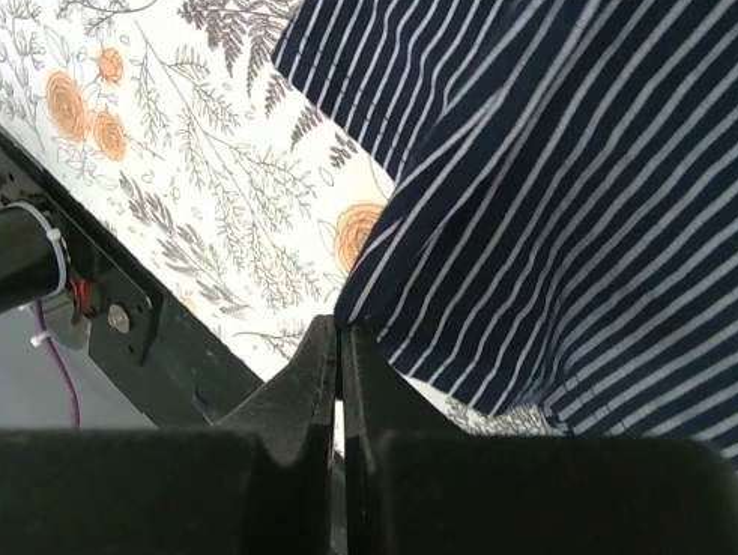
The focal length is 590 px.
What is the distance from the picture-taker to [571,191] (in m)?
0.166

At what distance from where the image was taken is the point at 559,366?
0.621 feet

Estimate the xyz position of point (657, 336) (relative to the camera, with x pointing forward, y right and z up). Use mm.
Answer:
(169, 81, -16)

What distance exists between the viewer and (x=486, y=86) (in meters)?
0.164

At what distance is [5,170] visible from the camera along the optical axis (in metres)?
0.390

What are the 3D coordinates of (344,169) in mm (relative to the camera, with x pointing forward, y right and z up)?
(236, -10, 44)

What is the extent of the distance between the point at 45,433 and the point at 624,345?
0.169 m

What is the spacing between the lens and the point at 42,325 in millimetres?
453

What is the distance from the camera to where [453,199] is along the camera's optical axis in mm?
165

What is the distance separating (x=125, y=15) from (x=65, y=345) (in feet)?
0.900

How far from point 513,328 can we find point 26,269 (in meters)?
0.303

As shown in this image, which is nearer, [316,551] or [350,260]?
[316,551]

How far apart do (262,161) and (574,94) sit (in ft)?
0.475

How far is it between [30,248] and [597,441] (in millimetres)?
387

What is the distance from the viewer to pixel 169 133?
0.288m

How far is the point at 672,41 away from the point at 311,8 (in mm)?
122

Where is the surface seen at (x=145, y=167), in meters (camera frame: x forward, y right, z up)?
(0.308, -0.120, 0.059)

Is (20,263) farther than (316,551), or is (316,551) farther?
(20,263)

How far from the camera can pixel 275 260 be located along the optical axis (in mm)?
278

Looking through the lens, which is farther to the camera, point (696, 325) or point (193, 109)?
point (193, 109)

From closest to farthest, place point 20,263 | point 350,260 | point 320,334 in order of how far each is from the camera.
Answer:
point 320,334 < point 350,260 < point 20,263

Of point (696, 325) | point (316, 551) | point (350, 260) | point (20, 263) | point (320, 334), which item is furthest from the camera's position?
point (20, 263)

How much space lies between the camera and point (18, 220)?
13.97 inches
